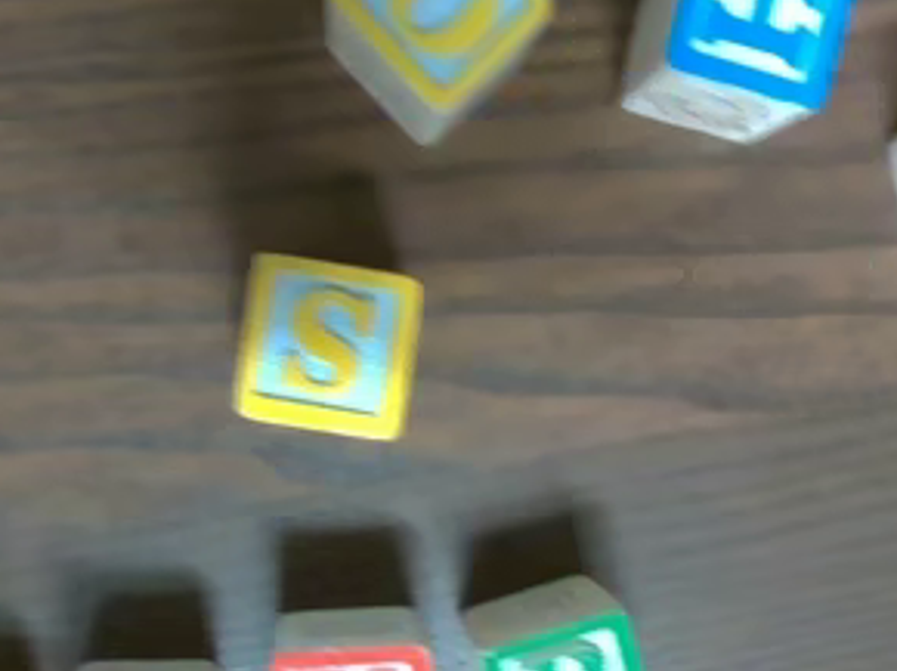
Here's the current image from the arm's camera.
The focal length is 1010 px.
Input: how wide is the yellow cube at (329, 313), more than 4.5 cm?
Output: No
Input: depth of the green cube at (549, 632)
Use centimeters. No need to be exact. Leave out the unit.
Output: 19
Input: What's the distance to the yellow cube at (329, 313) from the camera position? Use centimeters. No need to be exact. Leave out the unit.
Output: 18
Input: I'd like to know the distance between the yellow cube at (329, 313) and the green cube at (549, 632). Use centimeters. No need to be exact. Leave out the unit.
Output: 7
